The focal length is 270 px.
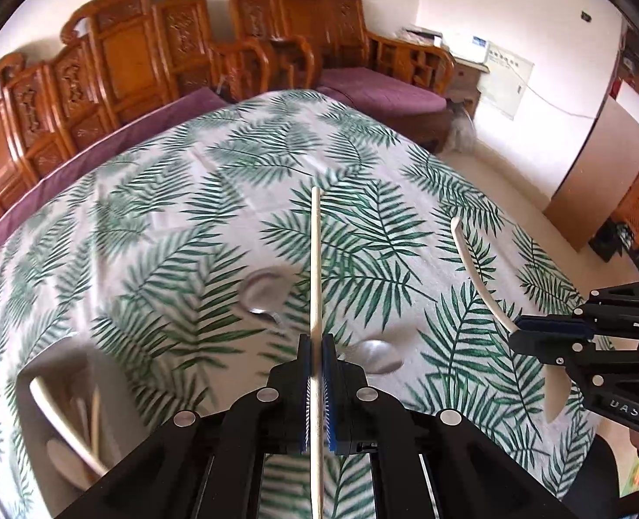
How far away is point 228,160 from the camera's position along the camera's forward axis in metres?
0.35

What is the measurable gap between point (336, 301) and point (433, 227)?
0.15 m

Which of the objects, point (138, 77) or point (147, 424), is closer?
point (147, 424)

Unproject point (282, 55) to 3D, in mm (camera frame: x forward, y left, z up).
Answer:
(627, 107, 614)

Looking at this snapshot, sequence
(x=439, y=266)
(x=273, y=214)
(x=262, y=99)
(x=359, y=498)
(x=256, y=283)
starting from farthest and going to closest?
(x=262, y=99)
(x=273, y=214)
(x=439, y=266)
(x=256, y=283)
(x=359, y=498)

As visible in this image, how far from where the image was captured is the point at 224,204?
293 millimetres

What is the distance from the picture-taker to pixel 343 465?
0.478 ft

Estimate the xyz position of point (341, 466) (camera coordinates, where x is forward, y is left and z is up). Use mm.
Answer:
(145, -16, -143)

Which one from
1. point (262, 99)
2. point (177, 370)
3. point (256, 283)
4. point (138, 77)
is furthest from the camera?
point (138, 77)

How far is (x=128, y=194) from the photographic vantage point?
30.9cm

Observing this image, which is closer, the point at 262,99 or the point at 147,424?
the point at 147,424

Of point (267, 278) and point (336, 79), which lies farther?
point (336, 79)

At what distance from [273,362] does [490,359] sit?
0.625 ft

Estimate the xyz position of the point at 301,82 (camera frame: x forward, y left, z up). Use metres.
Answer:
(0.632, 0.049, 0.497)

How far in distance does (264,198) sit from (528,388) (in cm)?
34.7

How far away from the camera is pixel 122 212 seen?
0.29 metres

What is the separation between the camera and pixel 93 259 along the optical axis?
0.24m

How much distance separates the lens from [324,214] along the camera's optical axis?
28.6cm

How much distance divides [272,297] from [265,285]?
0.56 inches

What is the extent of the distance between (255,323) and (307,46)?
69.7cm

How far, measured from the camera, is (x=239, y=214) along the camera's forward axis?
28.3 centimetres

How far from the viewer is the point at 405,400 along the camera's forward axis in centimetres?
17.5

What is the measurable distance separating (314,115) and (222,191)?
0.26 metres
